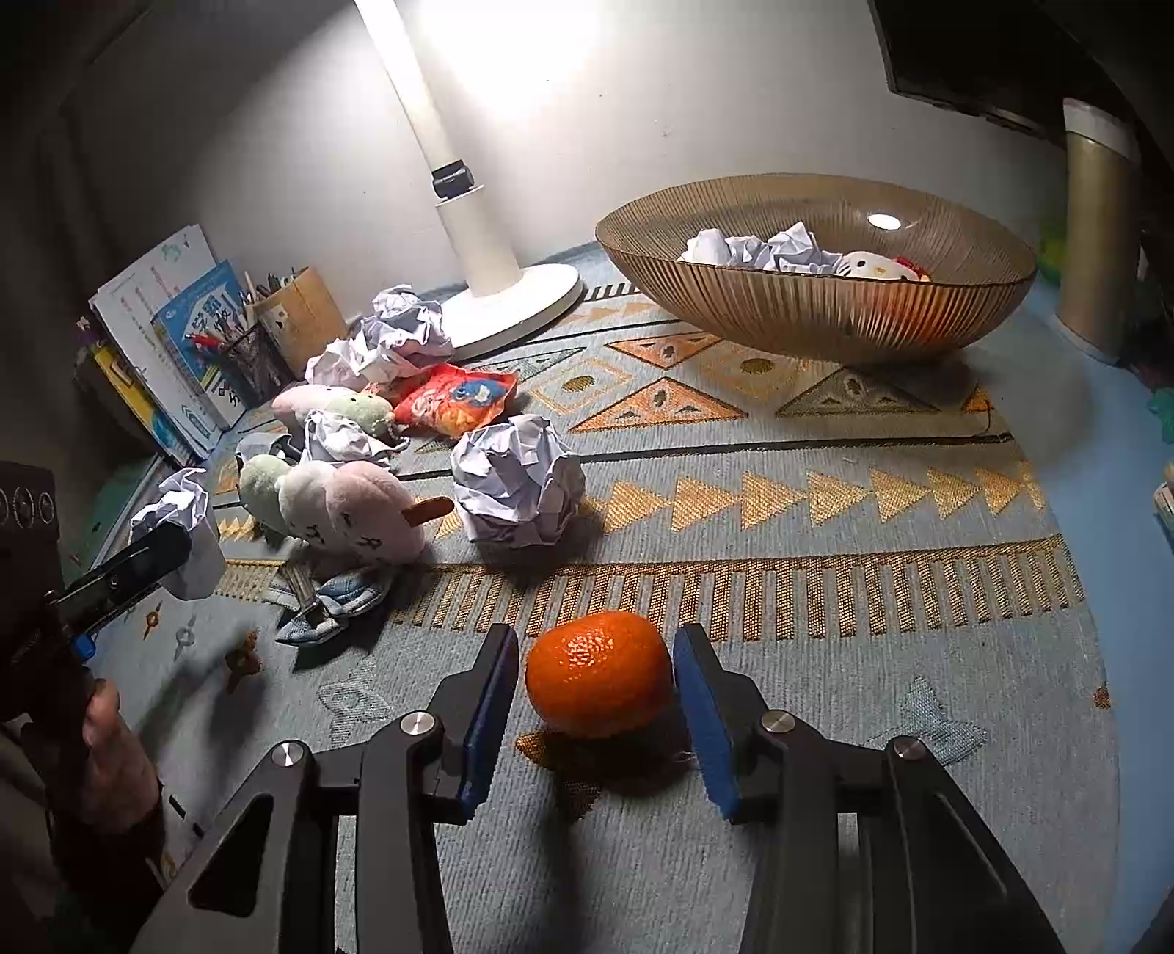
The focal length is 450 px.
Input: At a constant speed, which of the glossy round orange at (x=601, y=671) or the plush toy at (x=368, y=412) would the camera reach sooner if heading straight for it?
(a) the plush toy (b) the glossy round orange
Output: b
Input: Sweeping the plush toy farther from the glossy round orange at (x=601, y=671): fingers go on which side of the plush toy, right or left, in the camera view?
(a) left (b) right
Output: b
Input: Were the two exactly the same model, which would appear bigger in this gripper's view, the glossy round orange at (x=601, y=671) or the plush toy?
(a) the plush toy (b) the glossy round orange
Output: b
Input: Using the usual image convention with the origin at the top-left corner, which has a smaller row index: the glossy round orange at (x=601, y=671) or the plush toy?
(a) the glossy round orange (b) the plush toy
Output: b
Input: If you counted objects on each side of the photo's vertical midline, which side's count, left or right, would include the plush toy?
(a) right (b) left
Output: b
